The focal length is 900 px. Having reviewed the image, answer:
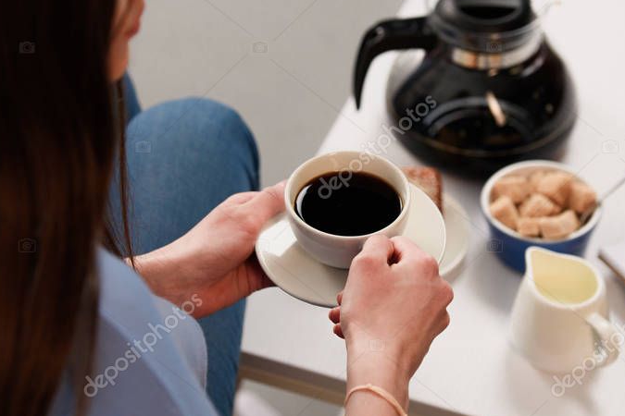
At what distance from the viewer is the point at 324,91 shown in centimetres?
206

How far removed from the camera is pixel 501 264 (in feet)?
3.51

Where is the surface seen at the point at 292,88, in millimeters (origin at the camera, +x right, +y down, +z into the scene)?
(-48, -284, 2135)

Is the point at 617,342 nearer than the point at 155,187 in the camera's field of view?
Yes

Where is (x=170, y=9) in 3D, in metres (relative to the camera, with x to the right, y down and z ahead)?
(-0.37, -0.52, 2.35)

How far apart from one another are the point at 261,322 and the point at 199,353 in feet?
0.95

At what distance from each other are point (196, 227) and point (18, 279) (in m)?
0.40

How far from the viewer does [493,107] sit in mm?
1094

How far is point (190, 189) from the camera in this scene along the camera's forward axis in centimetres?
112

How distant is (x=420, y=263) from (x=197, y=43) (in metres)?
1.55

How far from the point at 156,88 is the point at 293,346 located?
125 centimetres

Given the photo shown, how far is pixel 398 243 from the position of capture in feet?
2.74

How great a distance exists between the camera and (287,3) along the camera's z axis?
225 cm

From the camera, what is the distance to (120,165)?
2.70ft

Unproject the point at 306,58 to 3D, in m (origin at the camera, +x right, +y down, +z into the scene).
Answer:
(-0.01, -0.36, 2.15)

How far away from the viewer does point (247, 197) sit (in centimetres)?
94

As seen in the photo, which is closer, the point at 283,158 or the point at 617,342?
the point at 617,342

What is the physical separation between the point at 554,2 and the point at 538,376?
446 mm

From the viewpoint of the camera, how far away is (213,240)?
925 millimetres

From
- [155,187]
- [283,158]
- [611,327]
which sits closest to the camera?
[611,327]

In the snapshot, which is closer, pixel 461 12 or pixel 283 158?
pixel 461 12

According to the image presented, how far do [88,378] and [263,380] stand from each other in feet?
1.73

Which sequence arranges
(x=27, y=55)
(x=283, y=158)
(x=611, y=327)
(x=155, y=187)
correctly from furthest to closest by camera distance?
1. (x=283, y=158)
2. (x=155, y=187)
3. (x=611, y=327)
4. (x=27, y=55)
